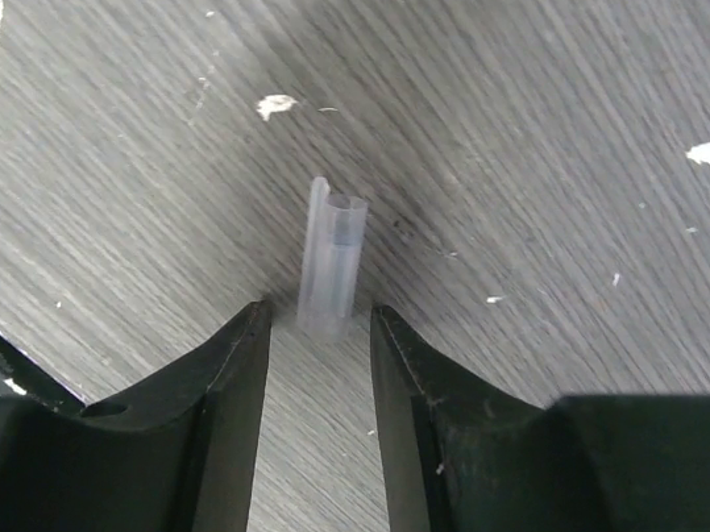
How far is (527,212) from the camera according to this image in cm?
13.6

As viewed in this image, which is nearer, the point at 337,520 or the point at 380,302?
the point at 380,302

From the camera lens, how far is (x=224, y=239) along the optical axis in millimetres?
140

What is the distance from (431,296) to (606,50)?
0.074 meters

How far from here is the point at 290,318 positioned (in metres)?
0.152

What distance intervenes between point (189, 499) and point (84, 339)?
0.112m

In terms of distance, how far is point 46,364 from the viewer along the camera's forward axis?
161 mm

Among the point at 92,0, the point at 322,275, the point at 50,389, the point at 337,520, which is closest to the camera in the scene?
the point at 92,0

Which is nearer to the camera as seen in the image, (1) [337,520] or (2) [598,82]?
(2) [598,82]

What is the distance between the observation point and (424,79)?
12.1 centimetres

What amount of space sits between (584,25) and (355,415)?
4.95 inches

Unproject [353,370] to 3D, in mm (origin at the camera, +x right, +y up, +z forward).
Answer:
(-1, -32, 161)

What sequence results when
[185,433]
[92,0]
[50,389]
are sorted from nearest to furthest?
[185,433]
[92,0]
[50,389]

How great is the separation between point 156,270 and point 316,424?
0.237ft

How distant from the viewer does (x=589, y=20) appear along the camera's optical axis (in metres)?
0.115

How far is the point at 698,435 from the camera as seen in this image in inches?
1.34

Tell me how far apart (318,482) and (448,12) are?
6.06 inches

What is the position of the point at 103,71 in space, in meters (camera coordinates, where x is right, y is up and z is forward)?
(-0.061, 0.047, 0.120)

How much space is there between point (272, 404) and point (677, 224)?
5.01 inches

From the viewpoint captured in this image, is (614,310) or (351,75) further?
(614,310)

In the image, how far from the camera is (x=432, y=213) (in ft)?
0.448

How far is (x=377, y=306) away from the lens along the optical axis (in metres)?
0.146

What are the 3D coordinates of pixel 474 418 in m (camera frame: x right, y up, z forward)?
(0.016, -0.020, 0.070)
